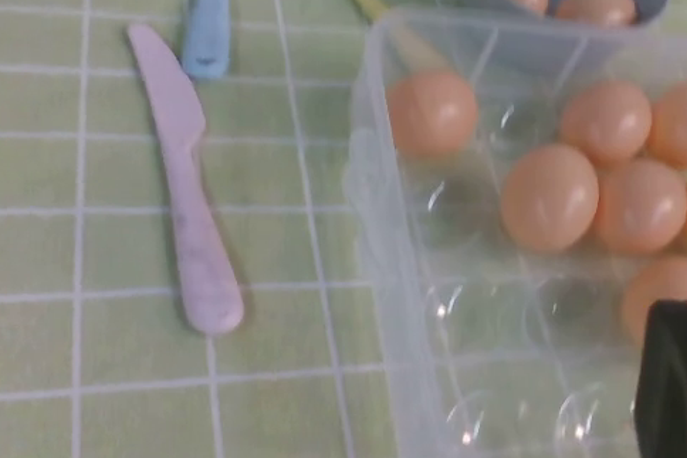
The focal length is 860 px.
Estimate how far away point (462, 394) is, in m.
0.343
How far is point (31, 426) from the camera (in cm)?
30.0
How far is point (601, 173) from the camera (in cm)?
42.1
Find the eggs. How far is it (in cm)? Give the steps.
Position in the image: (550, 197)
Edges: (550, 145), (550, 251)
Span in pixels = 251 - 145 = 106 px
Physical span ≈ 4.8 cm
Depth = focal length * physical span / span in pixels = 860 * 4.8 / 106 = 38.9 cm
